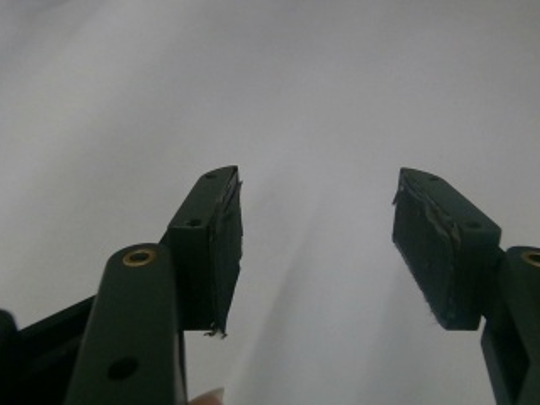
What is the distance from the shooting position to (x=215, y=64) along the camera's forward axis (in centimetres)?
20.9

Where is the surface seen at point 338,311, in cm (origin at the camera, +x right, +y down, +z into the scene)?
(3.0, 4.8, 16.0)

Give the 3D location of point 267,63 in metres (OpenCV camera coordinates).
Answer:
(-0.001, -0.080, 0.211)

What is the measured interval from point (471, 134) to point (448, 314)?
0.150 metres

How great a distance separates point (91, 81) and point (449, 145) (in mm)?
198

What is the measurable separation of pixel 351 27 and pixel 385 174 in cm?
10.1

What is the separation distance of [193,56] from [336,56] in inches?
3.29

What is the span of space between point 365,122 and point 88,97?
0.149 meters

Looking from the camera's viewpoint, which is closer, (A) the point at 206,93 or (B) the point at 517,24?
(A) the point at 206,93

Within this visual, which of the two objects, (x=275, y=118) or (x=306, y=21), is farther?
(x=306, y=21)

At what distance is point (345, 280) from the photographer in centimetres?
16.5

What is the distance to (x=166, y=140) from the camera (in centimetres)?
19.1

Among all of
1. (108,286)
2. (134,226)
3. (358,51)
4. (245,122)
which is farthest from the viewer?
(358,51)

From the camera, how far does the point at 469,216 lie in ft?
0.257

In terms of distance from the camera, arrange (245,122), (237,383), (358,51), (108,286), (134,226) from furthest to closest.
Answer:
(358,51) > (245,122) > (134,226) > (237,383) > (108,286)

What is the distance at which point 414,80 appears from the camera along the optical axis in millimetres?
209

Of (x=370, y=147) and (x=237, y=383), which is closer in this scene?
(x=237, y=383)

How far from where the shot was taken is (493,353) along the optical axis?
6.7 cm

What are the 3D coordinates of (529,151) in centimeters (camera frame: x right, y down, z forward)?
(14.4, -2.9, 19.2)

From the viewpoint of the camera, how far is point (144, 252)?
0.081 meters

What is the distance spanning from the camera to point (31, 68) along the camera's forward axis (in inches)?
8.12

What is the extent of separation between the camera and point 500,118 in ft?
0.656

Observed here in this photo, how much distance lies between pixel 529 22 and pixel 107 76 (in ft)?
0.873
